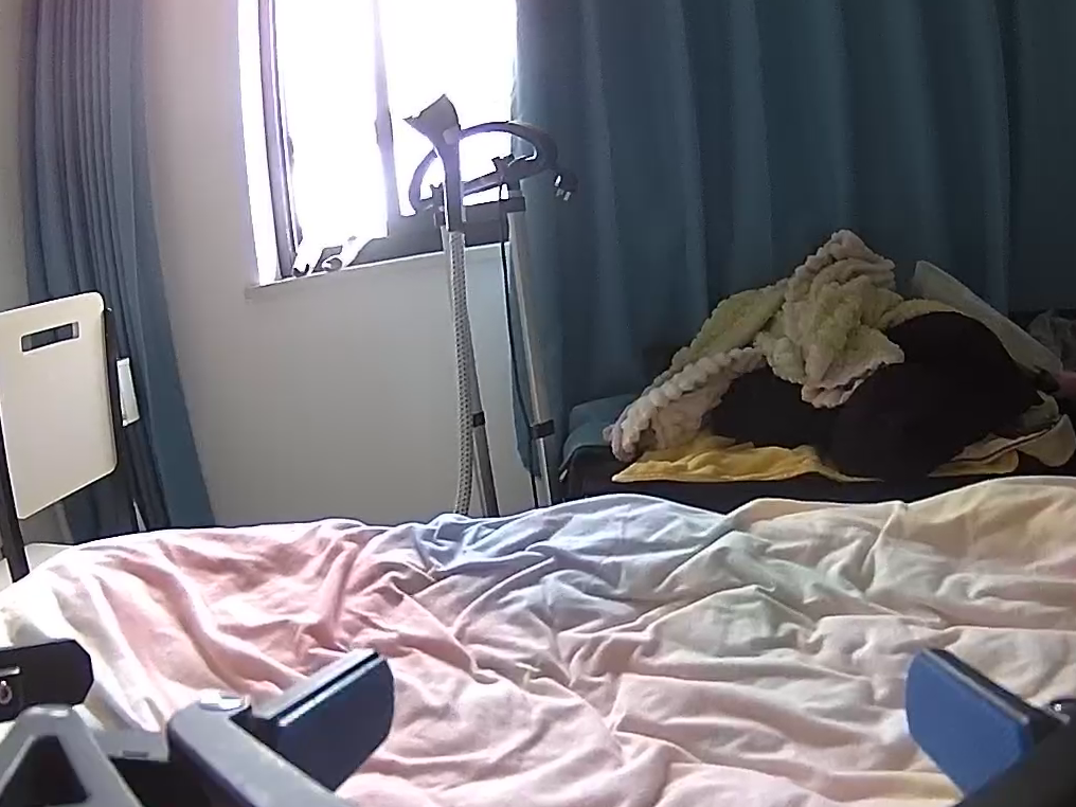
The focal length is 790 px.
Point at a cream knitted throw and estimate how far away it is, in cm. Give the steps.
Location: (823, 323)
Endpoints: (614, 451), (893, 286)
Size in the image = √((893 - 614)² + (451 - 286)²) = 324 px
Actual size ≈ 58.7 cm
Depth = focal length × actual size / size in the image = 790 × 58.7 / 324 = 143.1 cm
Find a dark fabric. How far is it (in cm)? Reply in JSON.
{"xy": [82, 118], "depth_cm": 149.9}
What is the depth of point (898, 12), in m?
1.404
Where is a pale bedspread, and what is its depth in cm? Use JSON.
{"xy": [628, 682], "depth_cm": 47.3}
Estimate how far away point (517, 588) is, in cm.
57.8
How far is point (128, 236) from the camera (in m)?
1.596
